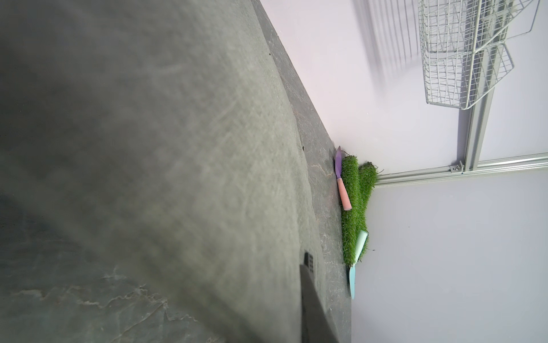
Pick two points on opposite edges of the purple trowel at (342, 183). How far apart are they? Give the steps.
True span ≈ 18.8 cm
Edge pixels: (336, 152), (347, 210)
Apparent span = √((347 − 336)² + (210 − 152)²) = 59 px
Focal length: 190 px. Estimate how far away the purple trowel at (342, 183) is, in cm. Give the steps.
Depth = focal length × true span ÷ apparent span = 190 × 18.8 ÷ 59 = 60.5 cm
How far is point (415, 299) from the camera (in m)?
0.596
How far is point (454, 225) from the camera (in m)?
0.633
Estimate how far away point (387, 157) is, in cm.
72.9
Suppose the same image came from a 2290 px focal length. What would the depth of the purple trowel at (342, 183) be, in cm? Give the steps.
Depth = focal length × true span ÷ apparent span = 2290 × 18.8 ÷ 59 = 729.7 cm
